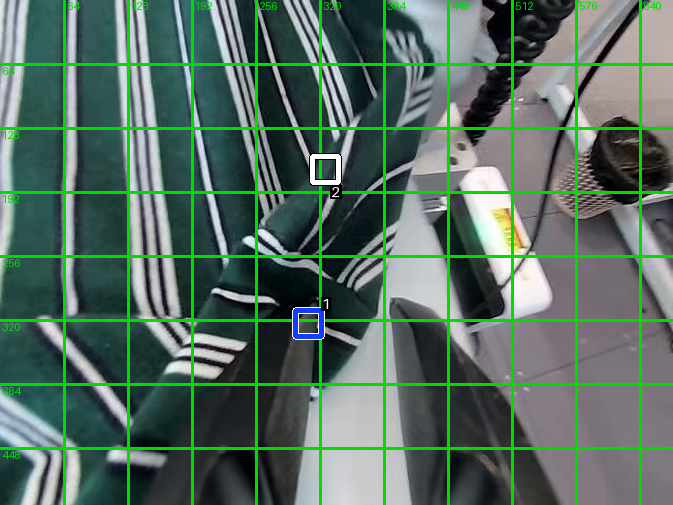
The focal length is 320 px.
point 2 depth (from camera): 96 mm
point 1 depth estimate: 83 mm
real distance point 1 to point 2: 46 mm
